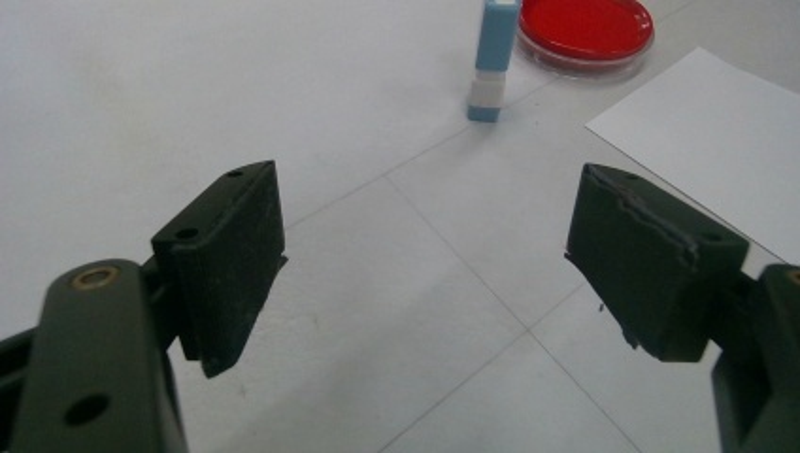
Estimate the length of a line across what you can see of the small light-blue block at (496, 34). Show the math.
True span ~ 1.4 cm
Edge pixels: (482, 32), (514, 37)
Span in pixels = sqrt((514 - 482)**2 + (37 - 32)**2) = 32 px
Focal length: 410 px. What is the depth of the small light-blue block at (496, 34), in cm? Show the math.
Depth = focal length * true span / span in pixels = 410 * 1.4 / 32 = 17.9 cm
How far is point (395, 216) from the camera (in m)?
0.18
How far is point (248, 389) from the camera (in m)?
0.14
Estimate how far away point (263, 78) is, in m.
0.23
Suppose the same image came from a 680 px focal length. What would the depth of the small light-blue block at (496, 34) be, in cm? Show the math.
Depth = focal length * true span / span in pixels = 680 * 1.4 / 32 = 29.7 cm
